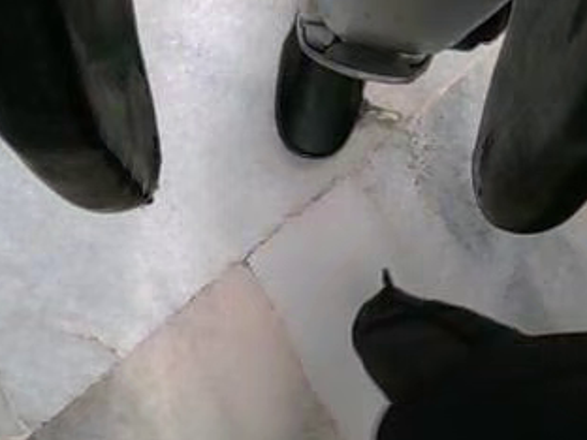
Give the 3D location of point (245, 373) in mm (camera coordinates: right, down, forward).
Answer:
(-40, 130, 632)

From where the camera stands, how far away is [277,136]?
2.118ft

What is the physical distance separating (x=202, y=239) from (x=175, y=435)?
0.543ft

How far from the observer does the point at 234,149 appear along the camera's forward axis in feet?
2.104

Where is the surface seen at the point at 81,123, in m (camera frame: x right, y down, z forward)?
(-0.020, -0.009, 0.072)

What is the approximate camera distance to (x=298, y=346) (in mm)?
635

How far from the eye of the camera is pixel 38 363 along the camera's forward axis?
2.030ft

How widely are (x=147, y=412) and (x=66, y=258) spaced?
0.145 metres

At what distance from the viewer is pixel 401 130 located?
0.654m

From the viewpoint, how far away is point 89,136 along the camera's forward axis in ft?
0.243

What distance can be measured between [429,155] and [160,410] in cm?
31.5

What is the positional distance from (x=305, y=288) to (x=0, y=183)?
266 millimetres

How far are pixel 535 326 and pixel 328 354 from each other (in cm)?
18.3

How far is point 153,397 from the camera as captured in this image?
0.625 m

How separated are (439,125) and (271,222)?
168 mm

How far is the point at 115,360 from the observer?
62.4cm

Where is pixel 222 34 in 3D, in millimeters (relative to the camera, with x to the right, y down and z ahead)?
(-59, -155, 645)

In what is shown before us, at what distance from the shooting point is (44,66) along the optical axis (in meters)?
0.065
